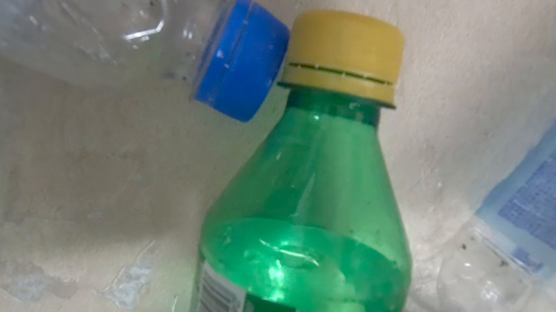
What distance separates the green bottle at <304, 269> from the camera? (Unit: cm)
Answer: 8.2 cm
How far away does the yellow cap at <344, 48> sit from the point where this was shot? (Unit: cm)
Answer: 8.5 cm
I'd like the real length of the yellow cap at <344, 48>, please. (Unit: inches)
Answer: 1.1 in
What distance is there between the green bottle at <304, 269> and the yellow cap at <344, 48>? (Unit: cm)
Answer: 4.8 cm
